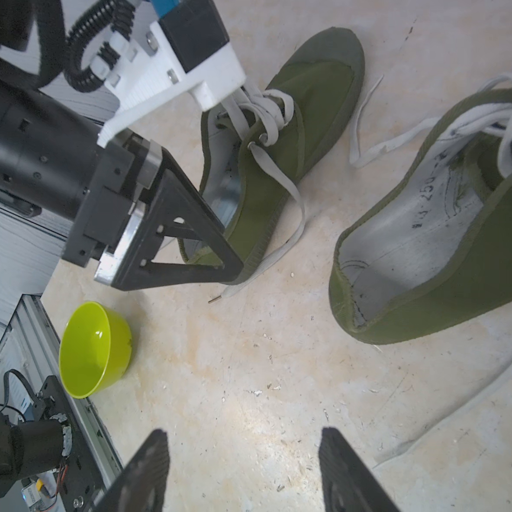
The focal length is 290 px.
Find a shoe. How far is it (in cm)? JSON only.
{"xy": [268, 134], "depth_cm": 24.7}
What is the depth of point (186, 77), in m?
0.14
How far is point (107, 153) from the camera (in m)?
0.13
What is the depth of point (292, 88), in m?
0.26
